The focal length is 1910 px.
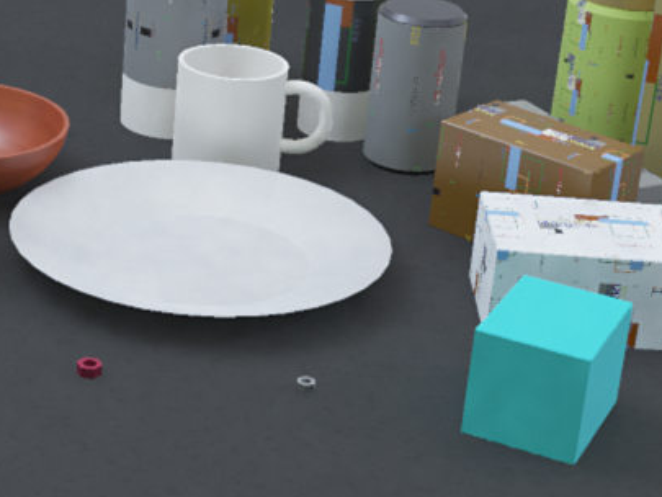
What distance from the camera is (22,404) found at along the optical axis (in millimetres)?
1060

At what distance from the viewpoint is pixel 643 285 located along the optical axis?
1181 mm

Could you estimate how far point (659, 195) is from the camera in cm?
136.6

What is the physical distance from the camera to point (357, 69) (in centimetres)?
146.3

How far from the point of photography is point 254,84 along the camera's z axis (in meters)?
1.359

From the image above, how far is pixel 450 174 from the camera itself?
52.12 inches

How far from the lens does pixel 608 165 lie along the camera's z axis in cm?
126.7

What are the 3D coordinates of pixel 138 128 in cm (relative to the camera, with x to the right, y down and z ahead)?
(-14.7, -9.2, 145.8)

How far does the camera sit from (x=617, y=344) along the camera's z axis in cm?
108.8

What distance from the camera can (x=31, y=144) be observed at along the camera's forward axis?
1367mm
